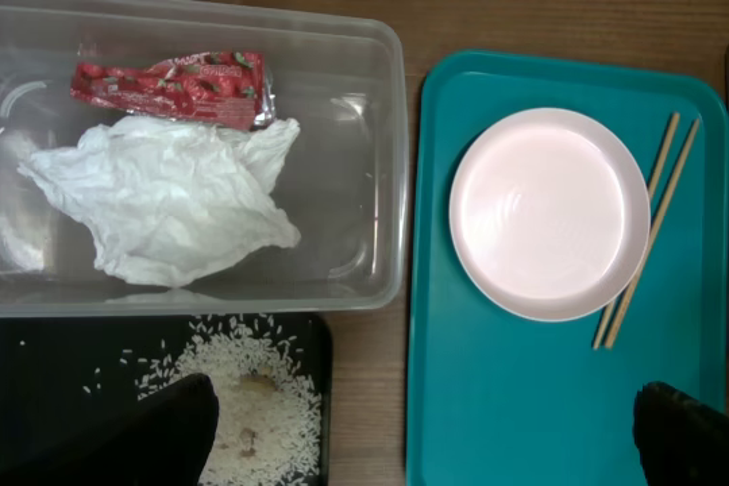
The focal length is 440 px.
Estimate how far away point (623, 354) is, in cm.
41.4
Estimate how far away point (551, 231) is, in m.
0.404
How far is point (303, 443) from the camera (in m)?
0.361
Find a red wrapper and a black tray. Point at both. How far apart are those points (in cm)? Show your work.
Red wrapper: pixel (205, 87), depth ≈ 32.0 cm
Black tray: pixel (46, 409), depth ≈ 33.3 cm
Difference in the image plane ≈ 27.5 cm
Depth difference = 33.3 - 32.0 = 1.3 cm
Straight-line distance = sqrt(difference in the image plane^2 + depth difference^2) = sqrt(27.5^2 + 1.3^2) = 27.5 cm
